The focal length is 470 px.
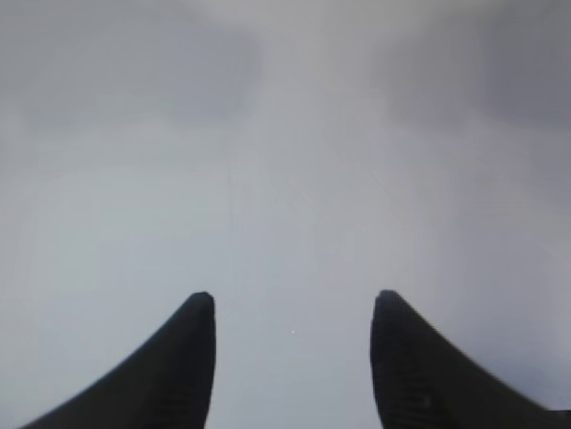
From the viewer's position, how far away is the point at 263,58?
0.238 meters

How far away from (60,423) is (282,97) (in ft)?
0.655

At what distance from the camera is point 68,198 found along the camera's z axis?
0.813 feet

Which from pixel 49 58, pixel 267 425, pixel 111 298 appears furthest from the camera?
pixel 267 425

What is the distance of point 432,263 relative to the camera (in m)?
0.270

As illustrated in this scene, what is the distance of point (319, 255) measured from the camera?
26.5cm

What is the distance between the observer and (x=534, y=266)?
0.275 meters

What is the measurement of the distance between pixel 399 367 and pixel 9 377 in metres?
0.255

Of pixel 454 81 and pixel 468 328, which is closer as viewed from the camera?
pixel 454 81

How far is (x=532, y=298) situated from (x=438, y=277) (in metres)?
0.058

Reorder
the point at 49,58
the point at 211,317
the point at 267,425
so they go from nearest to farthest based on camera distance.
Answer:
1. the point at 211,317
2. the point at 49,58
3. the point at 267,425

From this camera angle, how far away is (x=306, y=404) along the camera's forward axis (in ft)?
0.940

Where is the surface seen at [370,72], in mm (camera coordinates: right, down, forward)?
(44, -73, 243)

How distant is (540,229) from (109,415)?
26.3 centimetres

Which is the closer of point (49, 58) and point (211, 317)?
point (211, 317)

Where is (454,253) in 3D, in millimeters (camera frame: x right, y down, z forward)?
(96, 22, 270)

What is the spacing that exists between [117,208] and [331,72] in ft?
0.434

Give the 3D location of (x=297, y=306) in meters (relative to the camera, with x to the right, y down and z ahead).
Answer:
(0.007, 0.052, 0.271)

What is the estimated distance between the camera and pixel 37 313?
0.261 meters

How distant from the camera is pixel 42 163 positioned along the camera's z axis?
24.3 cm

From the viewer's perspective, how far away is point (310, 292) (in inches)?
10.62

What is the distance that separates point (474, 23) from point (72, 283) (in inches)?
9.91

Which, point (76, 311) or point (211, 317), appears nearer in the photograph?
point (211, 317)
